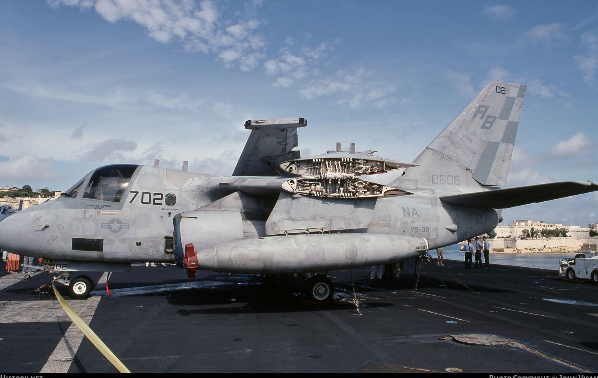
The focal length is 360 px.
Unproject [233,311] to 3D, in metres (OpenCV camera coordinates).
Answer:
(-1.67, 3.13, 9.31)

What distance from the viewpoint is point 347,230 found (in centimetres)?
1045

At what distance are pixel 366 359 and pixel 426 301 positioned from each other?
6.14 meters

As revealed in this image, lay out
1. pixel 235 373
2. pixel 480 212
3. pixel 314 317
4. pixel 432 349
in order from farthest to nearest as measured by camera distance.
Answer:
pixel 480 212, pixel 314 317, pixel 432 349, pixel 235 373

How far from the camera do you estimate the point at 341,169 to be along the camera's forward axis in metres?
10.3

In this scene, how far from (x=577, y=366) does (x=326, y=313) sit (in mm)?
5231

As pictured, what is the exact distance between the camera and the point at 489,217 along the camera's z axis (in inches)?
510

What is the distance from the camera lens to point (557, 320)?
8.31m

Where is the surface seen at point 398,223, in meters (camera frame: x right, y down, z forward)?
(3.18, 1.09, 11.59)

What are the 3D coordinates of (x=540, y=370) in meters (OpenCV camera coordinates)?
(3.28, 2.47, 4.97)

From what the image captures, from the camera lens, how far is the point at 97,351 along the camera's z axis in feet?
19.1

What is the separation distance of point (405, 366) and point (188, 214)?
6816 millimetres

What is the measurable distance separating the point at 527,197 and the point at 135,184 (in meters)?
11.6

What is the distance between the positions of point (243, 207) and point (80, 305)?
16.5 feet

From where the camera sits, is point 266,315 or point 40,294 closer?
point 266,315

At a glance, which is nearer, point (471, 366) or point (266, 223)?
point (471, 366)

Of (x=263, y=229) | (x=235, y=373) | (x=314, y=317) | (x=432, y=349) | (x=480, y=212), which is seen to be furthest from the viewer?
(x=480, y=212)

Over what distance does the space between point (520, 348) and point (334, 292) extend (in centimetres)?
719

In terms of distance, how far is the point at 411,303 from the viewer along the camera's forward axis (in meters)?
10.6

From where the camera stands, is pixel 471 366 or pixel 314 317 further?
pixel 314 317

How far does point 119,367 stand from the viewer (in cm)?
443

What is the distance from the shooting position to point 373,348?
6.02 meters

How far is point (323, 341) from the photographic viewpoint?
6.55 meters
